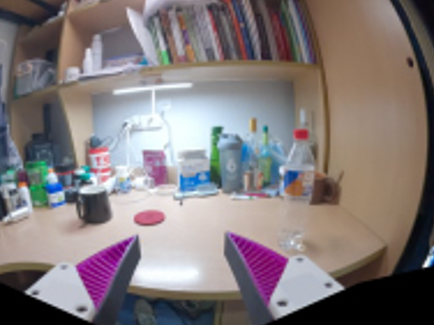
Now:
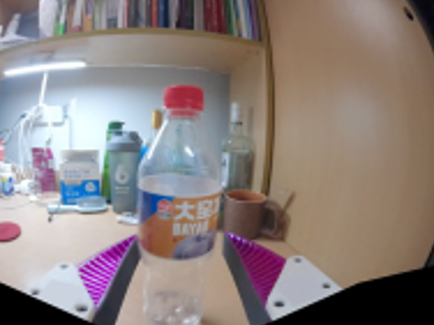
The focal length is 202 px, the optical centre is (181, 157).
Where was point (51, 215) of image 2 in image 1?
[181, 200]
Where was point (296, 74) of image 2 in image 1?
[341, 92]
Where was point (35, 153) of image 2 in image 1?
[146, 155]
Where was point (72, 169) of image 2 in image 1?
[189, 165]
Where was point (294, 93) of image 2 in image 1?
[341, 105]
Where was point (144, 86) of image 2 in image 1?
[227, 93]
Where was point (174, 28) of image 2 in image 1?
[260, 60]
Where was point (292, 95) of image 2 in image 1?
[339, 106]
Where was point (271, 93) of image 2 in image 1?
[326, 102]
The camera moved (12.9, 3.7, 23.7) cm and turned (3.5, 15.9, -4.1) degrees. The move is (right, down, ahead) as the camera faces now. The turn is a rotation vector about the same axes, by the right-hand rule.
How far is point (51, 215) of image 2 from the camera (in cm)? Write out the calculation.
Same point in image 1: (181, 200)
Lens distortion: too large to triangulate
Depth ≈ 43.4 cm
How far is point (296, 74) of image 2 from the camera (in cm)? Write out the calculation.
Same point in image 1: (341, 92)
Lens distortion: too large to triangulate
Depth ≈ 36.2 cm
